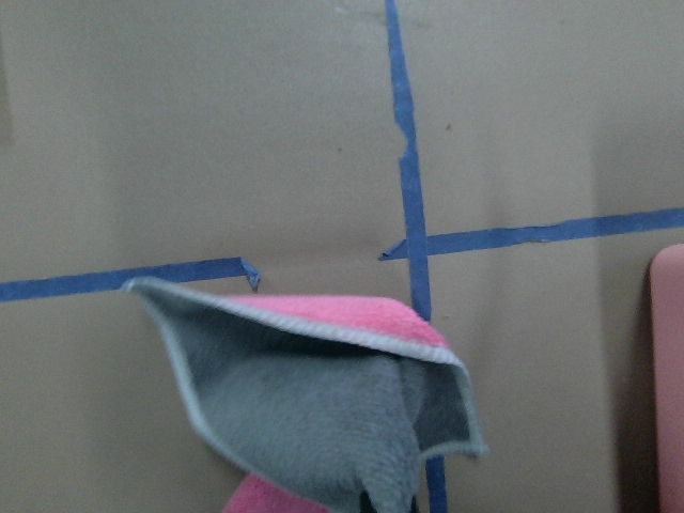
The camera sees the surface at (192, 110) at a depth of 244 millimetres.
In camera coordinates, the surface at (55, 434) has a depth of 257 millimetres.
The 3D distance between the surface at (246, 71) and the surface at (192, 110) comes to 33 millimetres.
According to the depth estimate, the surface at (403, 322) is 237 millimetres from the camera.
